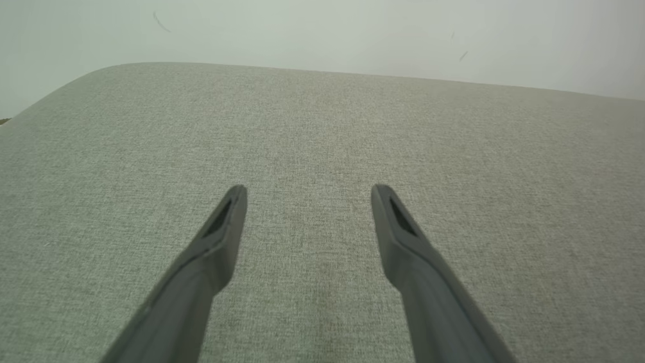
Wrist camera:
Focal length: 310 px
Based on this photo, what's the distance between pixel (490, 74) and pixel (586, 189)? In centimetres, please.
40.8 cm.
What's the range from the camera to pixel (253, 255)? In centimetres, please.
17.2 cm.
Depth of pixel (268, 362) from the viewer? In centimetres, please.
13.8 cm.
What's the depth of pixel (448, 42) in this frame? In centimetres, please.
54.5 cm.
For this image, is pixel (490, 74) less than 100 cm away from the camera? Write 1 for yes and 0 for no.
1
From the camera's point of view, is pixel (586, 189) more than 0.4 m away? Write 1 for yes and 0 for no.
0
